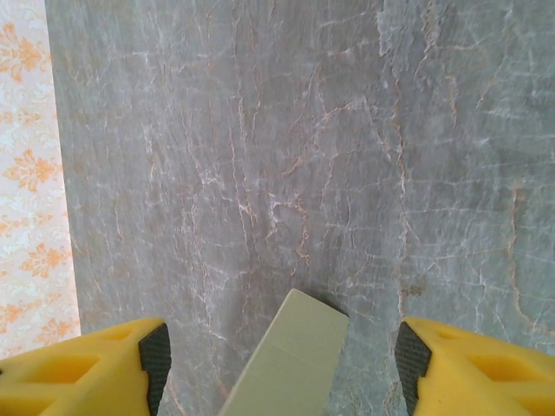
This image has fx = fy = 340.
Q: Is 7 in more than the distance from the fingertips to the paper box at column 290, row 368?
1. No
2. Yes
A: 2. Yes
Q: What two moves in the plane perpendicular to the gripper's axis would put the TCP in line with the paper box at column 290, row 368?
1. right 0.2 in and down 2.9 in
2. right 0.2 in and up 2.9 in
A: 1. right 0.2 in and down 2.9 in
